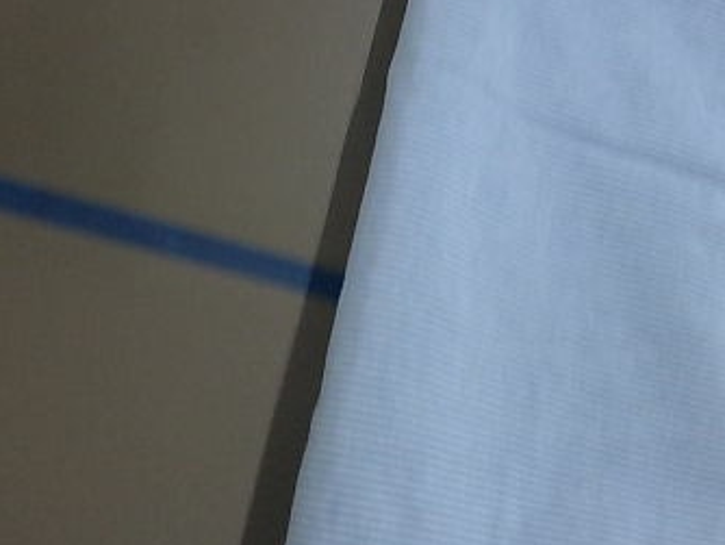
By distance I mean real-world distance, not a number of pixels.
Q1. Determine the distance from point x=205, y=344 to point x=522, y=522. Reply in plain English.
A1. 11.7 cm or so.

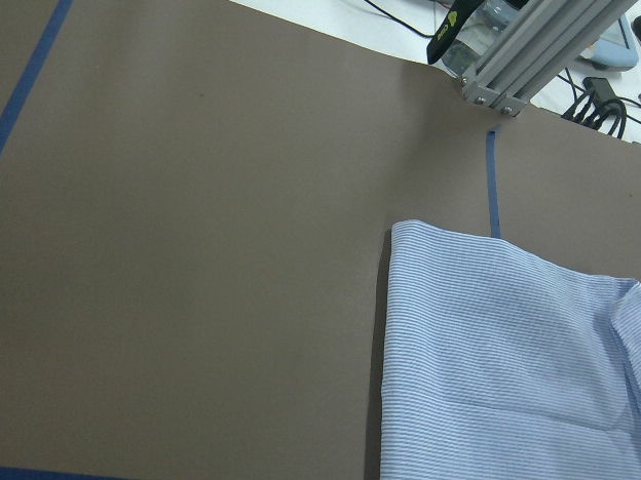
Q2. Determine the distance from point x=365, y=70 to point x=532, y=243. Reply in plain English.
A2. 22.8 cm or so.

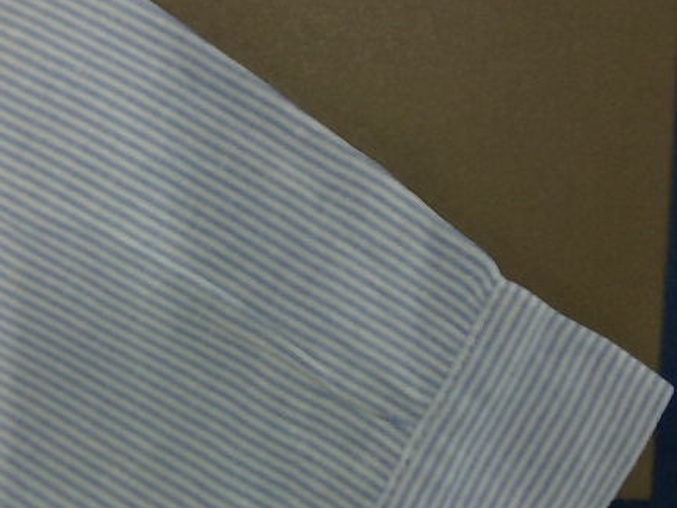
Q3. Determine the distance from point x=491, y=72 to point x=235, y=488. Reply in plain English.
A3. 9.9 cm or so.

